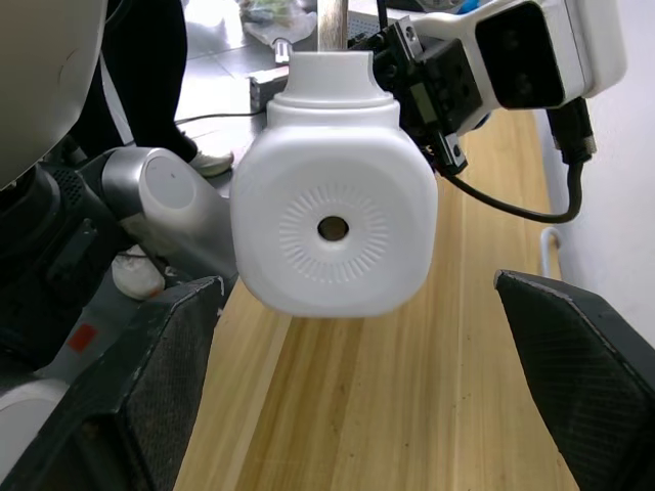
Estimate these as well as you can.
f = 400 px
the depth at the point at (x=528, y=377)? A rough figure will do. Don't use digits. four inches
Check: the point at (x=323, y=176) nearer than 7 inches to camera? yep
what is distance of the point at (x=52, y=194) to the camera
A rough figure will do. Don't use digits. twelve inches
distance camera the point at (x=415, y=136)
A rough figure will do. Don't use digits. eight inches
Straight-line distance, the point at (x=528, y=377) to the point at (x=415, y=136)? A rough figure will do. Don't use digits. five inches
